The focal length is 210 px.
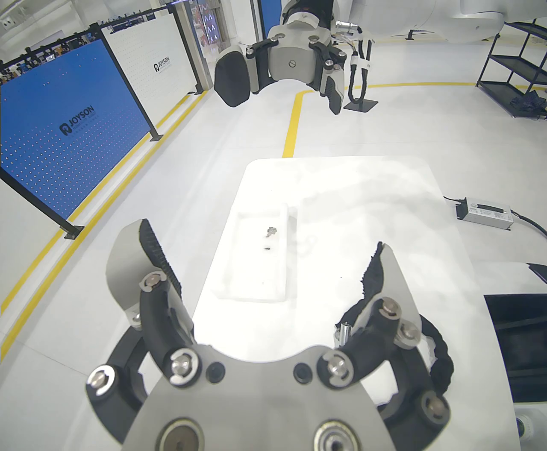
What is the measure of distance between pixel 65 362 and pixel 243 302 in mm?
1308

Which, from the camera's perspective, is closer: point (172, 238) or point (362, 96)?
point (172, 238)

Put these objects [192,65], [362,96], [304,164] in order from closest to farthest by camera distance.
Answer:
[304,164] < [362,96] < [192,65]

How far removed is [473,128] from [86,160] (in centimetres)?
356.8

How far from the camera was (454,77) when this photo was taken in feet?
7.87

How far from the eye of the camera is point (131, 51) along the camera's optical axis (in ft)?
6.85

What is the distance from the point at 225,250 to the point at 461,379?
532mm

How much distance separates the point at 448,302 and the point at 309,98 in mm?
2889

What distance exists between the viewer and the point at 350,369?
0.196 feet

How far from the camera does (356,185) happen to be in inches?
24.11

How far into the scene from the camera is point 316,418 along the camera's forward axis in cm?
5.3

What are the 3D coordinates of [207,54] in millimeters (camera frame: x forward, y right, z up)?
(3922, -1087, 3504)

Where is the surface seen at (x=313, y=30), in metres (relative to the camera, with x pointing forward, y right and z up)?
(0.218, 0.058, 0.226)

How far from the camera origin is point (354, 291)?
1.407 feet

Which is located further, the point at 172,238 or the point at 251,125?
the point at 251,125

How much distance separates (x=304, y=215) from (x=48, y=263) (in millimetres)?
2104

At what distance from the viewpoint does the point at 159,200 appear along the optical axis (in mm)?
1775

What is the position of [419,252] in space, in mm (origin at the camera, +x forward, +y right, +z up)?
(455, 360, -52)

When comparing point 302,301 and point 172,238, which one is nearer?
point 302,301

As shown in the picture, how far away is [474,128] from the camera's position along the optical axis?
1724 millimetres

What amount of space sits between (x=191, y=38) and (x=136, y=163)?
2280 mm

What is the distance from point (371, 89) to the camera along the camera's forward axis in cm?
251.1

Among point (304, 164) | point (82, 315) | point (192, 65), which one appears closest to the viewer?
point (304, 164)
